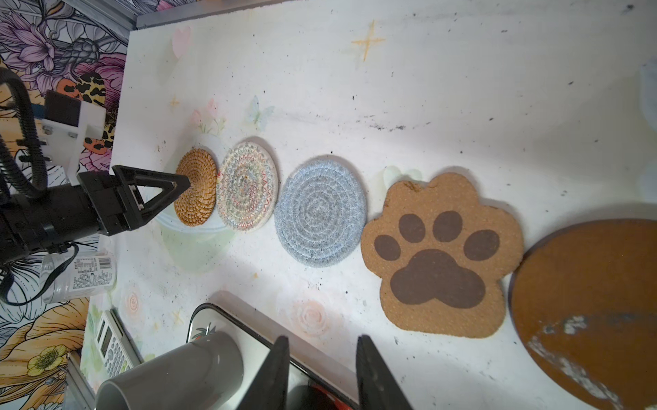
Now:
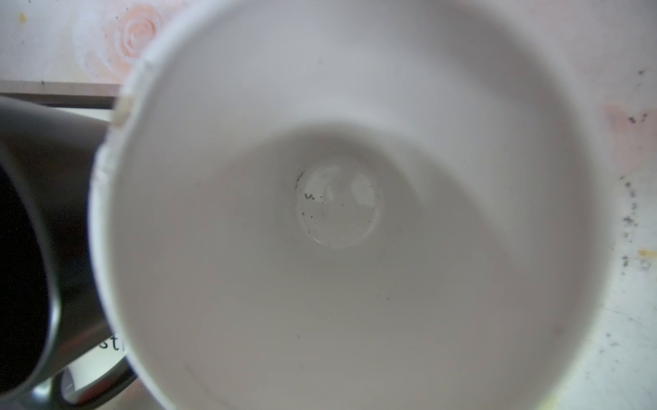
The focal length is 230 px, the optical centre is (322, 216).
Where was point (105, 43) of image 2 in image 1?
[292, 309]
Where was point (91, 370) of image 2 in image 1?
out of view
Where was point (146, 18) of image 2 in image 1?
[317, 309]
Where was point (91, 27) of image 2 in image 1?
[287, 298]
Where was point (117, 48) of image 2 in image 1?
[297, 315]
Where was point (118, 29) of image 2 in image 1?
[301, 307]
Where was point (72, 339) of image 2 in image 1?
out of view
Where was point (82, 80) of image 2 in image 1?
[275, 319]
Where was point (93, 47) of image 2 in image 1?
[285, 308]
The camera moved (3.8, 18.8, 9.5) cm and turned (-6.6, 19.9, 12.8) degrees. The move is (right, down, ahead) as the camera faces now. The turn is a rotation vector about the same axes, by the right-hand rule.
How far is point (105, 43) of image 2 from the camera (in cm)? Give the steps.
In image 1: (292, 309)
Lens distortion: small, but non-square pixels can throw off triangulation
Estimated depth ≈ 14.8 cm
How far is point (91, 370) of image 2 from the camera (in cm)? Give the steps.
In image 1: out of view, so can't triangulate
Estimated depth ≈ 18.2 cm
